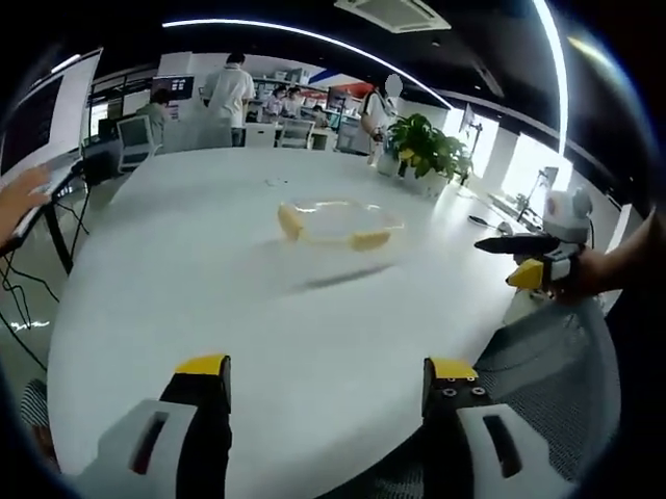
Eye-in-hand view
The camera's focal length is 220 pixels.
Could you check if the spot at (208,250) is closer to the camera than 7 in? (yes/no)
No

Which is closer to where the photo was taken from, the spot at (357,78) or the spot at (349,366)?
The spot at (349,366)

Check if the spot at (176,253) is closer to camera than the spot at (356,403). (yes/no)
No

